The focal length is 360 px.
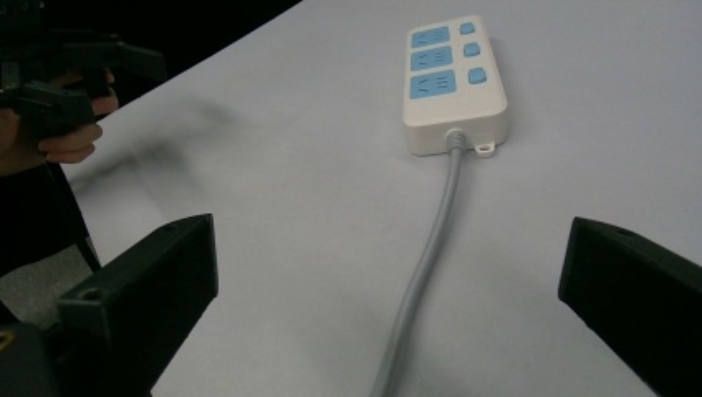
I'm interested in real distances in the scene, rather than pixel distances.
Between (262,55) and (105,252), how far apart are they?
1.092 ft

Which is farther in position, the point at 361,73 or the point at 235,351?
the point at 361,73

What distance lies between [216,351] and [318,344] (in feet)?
0.208

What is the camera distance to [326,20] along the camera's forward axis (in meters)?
0.523

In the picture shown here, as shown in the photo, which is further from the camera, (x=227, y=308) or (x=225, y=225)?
(x=225, y=225)

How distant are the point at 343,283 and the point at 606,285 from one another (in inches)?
5.87

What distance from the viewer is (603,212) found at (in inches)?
7.55

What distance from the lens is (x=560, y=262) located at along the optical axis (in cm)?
18.1

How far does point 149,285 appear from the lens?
68mm

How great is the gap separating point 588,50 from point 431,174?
18.1cm

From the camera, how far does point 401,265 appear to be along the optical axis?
0.208m

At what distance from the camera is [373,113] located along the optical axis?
324mm

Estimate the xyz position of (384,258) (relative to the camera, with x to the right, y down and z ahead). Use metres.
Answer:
(0.020, 0.036, 0.214)

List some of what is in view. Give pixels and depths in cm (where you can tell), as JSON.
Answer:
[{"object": "power strip", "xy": [451, 78], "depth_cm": 27.2}, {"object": "cable", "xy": [423, 273]}]

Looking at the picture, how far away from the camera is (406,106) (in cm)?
26.4

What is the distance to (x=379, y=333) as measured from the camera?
7.27 inches

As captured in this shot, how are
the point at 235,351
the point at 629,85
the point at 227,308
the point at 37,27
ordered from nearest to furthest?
the point at 235,351, the point at 227,308, the point at 629,85, the point at 37,27

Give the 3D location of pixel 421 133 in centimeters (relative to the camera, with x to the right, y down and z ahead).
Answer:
(4.9, -4.5, 24.9)
